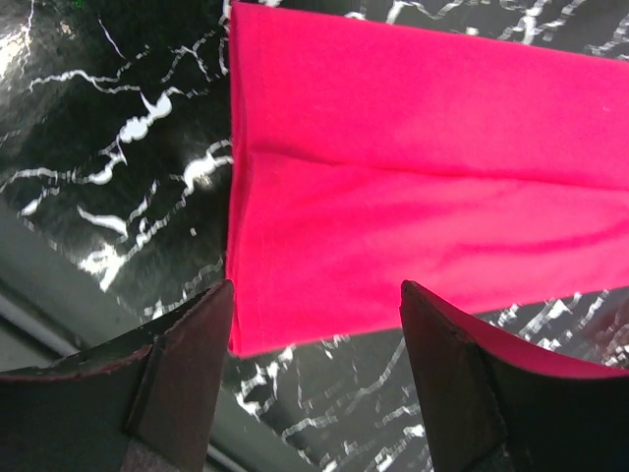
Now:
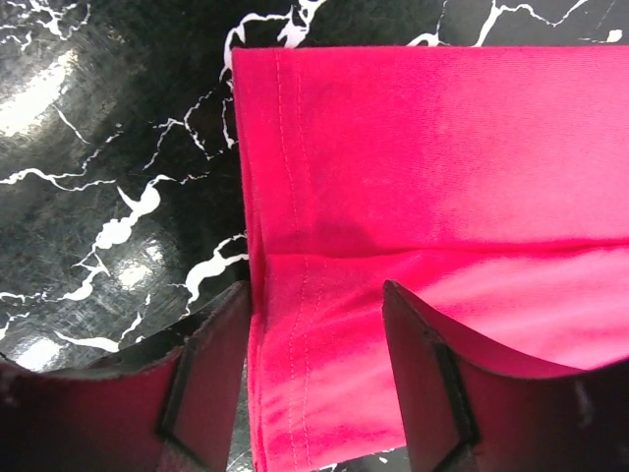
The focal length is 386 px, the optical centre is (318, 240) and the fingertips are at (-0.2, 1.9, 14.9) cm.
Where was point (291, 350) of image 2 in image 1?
[262, 233]
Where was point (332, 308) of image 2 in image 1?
[295, 201]
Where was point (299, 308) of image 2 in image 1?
[269, 197]
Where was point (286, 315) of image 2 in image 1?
[260, 203]
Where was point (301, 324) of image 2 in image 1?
[271, 212]
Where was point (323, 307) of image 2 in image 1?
[288, 199]
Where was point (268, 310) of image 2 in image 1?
[248, 197]
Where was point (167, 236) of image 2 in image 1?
[173, 136]
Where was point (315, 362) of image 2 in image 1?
[278, 245]
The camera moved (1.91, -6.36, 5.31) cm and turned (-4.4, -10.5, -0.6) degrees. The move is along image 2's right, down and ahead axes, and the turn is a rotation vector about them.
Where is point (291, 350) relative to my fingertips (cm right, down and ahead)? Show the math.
Match in image 1: (262, 233)
Lens distortion: small
With the camera's turn undone = (262, 233) rotated by (4.4, 10.5, 0.6) degrees = (333, 203)
Disparity in y = 203 - 350 = -147 px
Pixels from centre = 203 - 240 = -37 px
Depth = (focal length * move down - pixels from centre * move ahead) / disparity = (386 * (-6.36) - (-37) * 5.31) / (-147) = (-2454.96 - (-196.47)) / (-147) = -2258.49 / (-147) = 15.4 cm
Right of the camera = (x - centre x) * depth / focal length = (291 - 318) * 15.4 / 386 = -1.1 cm
Down from the camera = (y - centre y) * depth / focal length = (350 - 240) * 15.4 / 386 = 4.4 cm
Offset = (right, down, depth) - fingertips = (-1.1, 4.4, 15.4) - (-0.2, 1.9, 14.9) = (-0.9, 2.5, 0.5) cm
Is that point where the fingertips would close? no
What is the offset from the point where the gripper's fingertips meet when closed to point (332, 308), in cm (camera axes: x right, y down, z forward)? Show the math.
Match in image 1: (295, 201)
Lens distortion: small
With the camera's turn undone = (295, 201) rotated by (4.4, 10.5, 0.6) degrees = (367, 170)
Disparity in y = 170 - 308 = -138 px
Pixels from centre = 170 - 240 = -70 px
Depth = (focal length * move down - pixels from centre * move ahead) / disparity = (386 * (-6.36) - (-70) * 5.31) / (-138) = (-2454.96 - (-371.7)) / (-138) = -2083.26 / (-138) = 15.1 cm
Right of the camera = (x - centre x) * depth / focal length = (332 - 318) * 15.1 / 386 = 0.5 cm
Down from the camera = (y - centre y) * depth / focal length = (308 - 240) * 15.1 / 386 = 2.7 cm
Offset = (right, down, depth) - fingertips = (0.5, 2.7, 15.1) - (-0.2, 1.9, 14.9) = (0.7, 0.8, 0.2) cm
Is that point where the fingertips would close? yes
